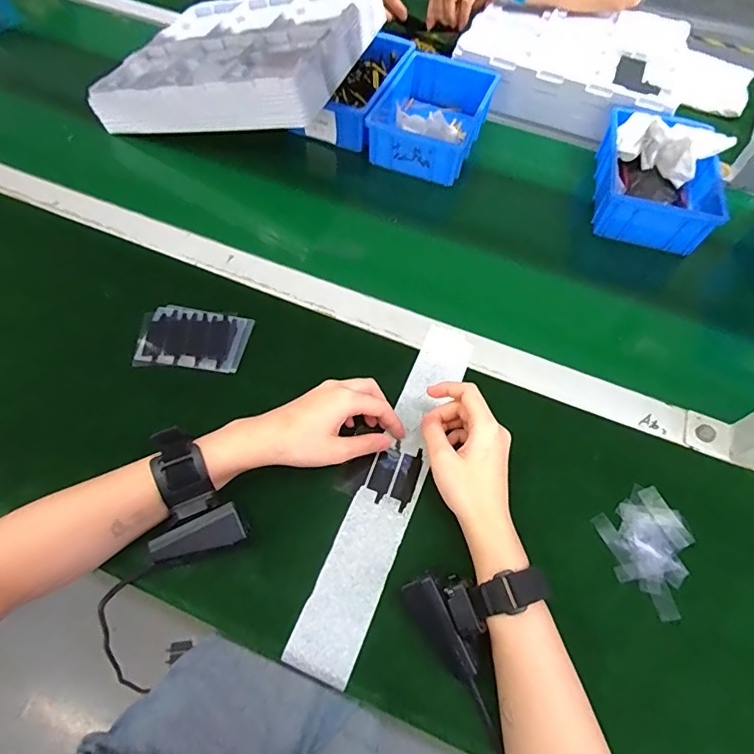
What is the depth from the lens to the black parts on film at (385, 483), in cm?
40.9
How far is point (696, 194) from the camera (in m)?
0.546
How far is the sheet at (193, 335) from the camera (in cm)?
46.7
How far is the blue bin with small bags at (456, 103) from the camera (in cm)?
63.6
